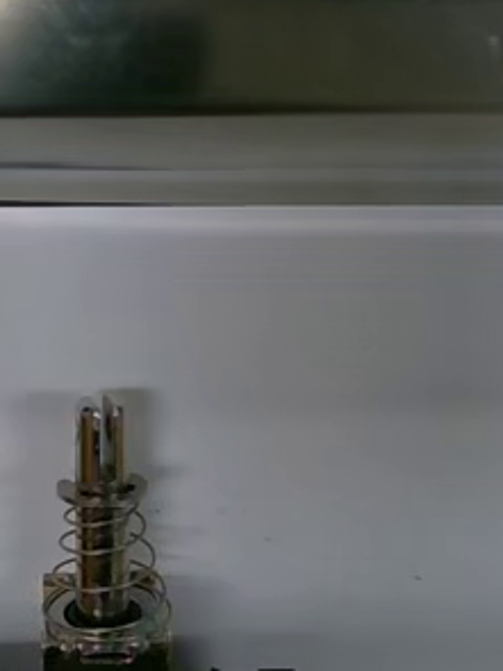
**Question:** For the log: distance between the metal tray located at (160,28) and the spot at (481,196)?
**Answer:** 48 mm

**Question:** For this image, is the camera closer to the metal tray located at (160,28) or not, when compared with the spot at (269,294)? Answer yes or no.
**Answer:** yes

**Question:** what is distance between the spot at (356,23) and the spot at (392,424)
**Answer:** 53 mm

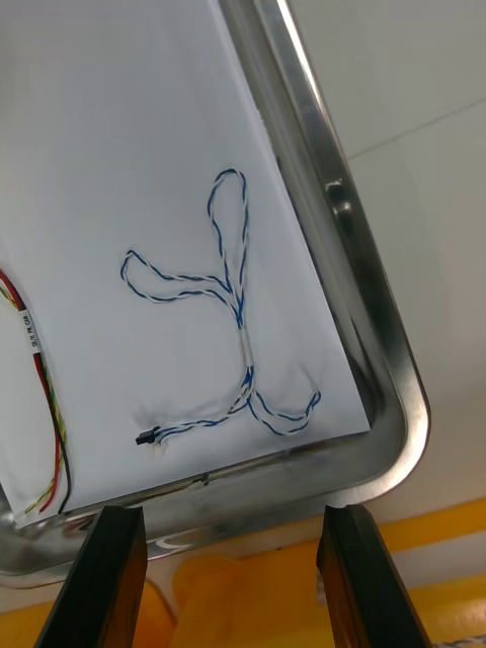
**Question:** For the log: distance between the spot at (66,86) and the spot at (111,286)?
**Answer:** 94 mm

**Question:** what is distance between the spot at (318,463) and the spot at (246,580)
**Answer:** 78 mm

